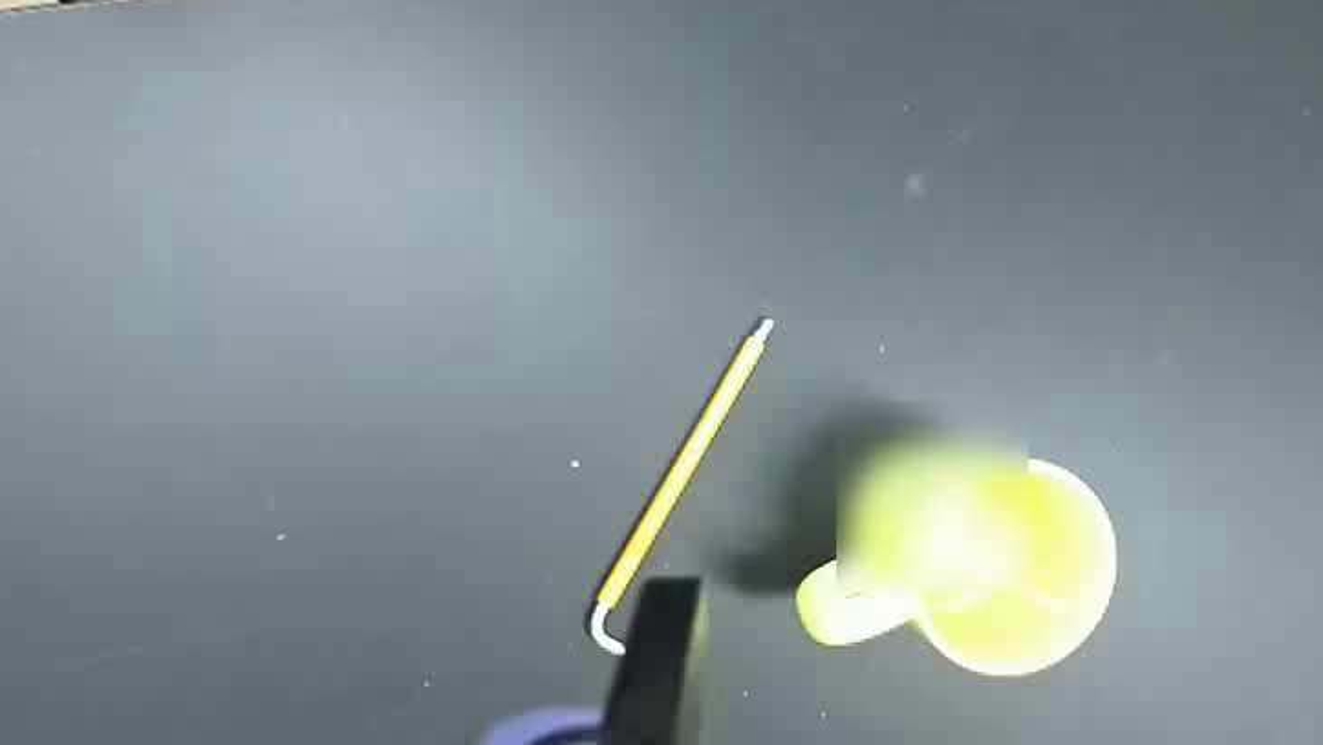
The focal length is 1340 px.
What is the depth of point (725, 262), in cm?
57.7
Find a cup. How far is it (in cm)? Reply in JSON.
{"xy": [974, 561], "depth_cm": 60.5}
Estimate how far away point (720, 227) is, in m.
0.574
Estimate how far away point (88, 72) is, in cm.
50.8
